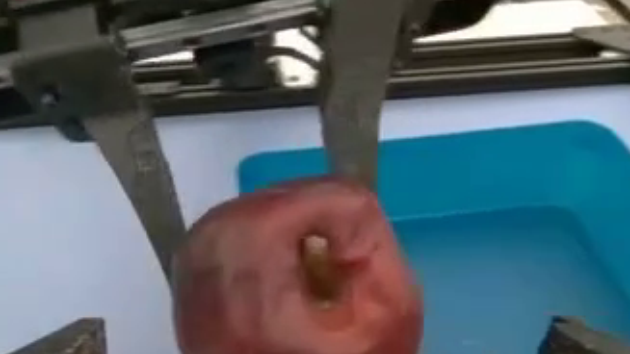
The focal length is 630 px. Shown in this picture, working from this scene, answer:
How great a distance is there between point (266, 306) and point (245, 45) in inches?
3.81

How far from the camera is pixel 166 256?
16.8cm

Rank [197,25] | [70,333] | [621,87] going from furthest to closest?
[621,87]
[197,25]
[70,333]

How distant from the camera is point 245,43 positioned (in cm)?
19.7

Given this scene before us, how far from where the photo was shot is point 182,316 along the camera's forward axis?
0.143 metres

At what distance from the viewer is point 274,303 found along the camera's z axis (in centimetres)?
13.2

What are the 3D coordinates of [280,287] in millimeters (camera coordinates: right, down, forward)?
(-8, 24, 133)

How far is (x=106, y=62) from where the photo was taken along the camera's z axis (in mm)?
161

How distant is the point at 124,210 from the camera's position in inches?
18.55

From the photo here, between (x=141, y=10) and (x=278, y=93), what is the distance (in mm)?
397

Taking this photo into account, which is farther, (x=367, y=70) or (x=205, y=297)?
(x=367, y=70)

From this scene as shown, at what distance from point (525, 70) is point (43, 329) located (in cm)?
46.7

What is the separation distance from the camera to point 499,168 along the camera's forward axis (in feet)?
1.469

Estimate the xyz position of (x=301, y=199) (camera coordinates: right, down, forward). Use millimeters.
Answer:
(-3, 5, 145)

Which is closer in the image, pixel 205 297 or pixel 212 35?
pixel 205 297

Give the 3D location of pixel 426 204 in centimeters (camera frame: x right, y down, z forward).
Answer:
(7.9, 2.1, 45.5)

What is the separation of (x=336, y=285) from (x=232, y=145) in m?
0.408

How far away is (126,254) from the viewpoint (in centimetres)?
43.4

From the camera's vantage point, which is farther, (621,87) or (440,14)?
(621,87)

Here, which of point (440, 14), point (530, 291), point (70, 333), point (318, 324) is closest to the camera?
point (70, 333)

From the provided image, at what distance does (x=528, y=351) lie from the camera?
1.210 feet

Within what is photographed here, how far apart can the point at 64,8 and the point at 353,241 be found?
0.333 feet

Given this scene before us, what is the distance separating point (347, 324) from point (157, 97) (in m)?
0.465
